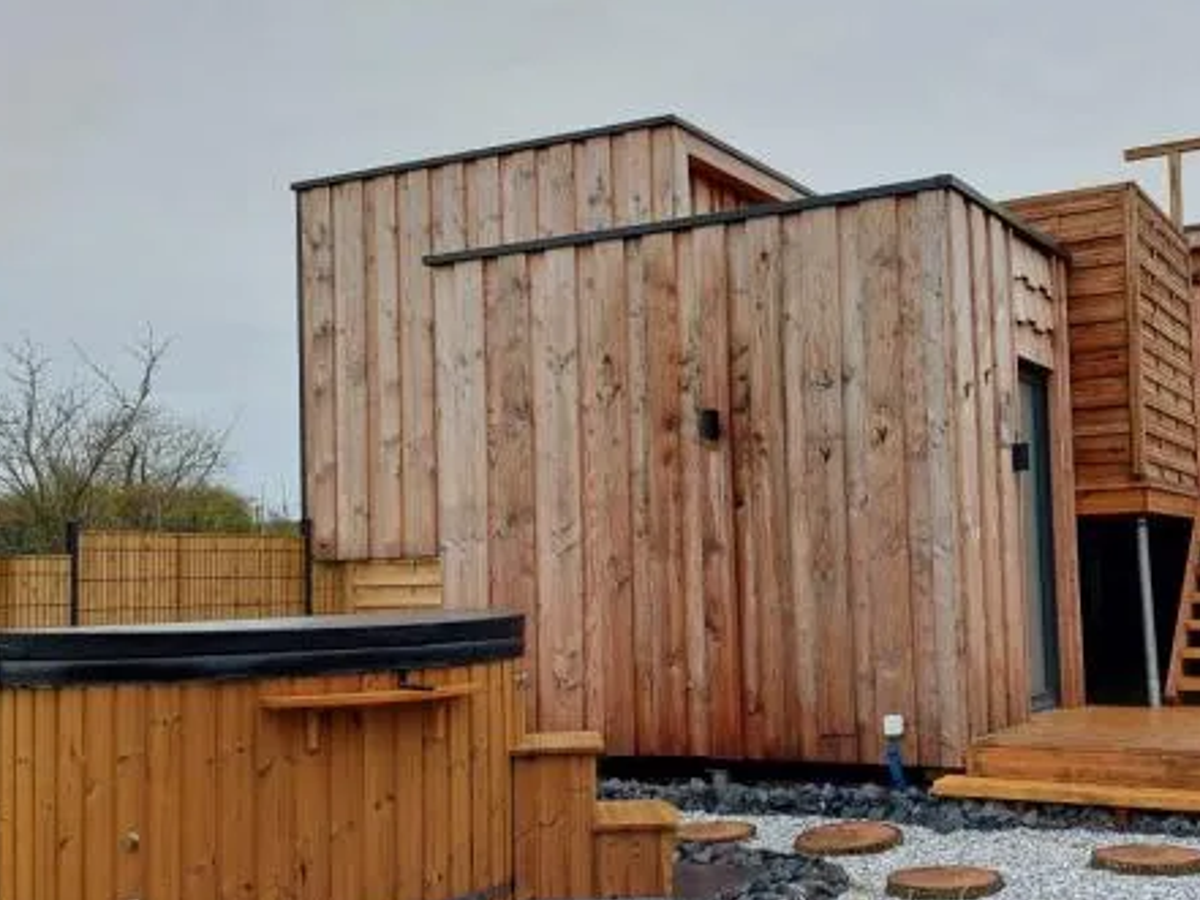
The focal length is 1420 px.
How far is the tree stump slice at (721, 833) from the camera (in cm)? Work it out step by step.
Endpoints: (676, 833), (755, 829)
Actual span ≈ 31.8 cm
Apparent span = √((755 − 676)² + (833 − 829)²) = 79 px
Distance from the camera = focal length × actual span / apparent span = 1420 × 31.8 / 79 = 571.6 cm
